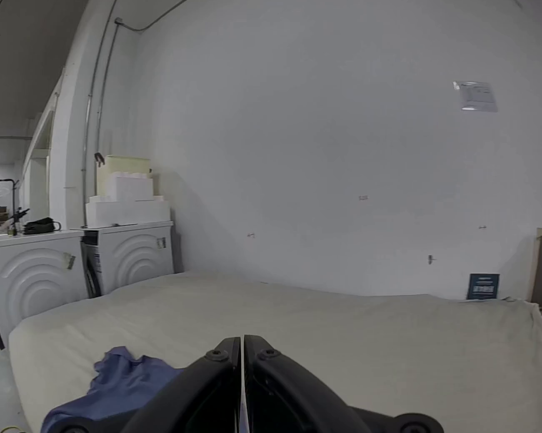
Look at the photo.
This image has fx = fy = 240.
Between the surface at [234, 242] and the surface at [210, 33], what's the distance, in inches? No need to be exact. approximately 67 inches
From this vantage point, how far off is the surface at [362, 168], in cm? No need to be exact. approximately 110 centimetres
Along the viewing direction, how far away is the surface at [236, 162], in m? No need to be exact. approximately 1.44 metres
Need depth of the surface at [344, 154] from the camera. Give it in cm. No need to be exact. approximately 114 centimetres
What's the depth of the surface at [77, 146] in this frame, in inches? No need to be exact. approximately 63 inches
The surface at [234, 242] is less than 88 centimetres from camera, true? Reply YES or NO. NO
